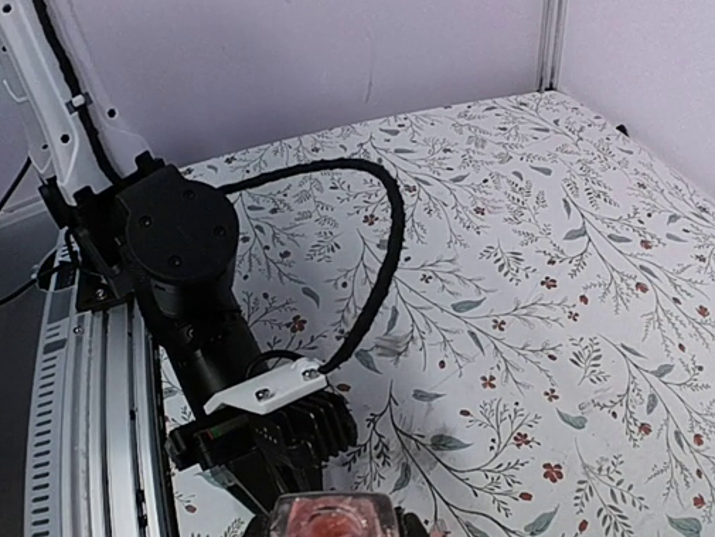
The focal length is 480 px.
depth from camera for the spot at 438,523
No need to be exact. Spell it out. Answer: thirty centimetres
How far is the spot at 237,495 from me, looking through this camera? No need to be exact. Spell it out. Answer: twenty-seven centimetres
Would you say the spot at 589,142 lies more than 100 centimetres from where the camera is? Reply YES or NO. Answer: NO
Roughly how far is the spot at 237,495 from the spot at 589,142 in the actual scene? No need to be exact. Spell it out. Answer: sixty-six centimetres
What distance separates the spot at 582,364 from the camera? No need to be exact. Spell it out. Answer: thirty-eight centimetres
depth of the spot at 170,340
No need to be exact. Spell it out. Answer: twenty-eight centimetres
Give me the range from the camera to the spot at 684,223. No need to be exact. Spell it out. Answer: fifty-one centimetres
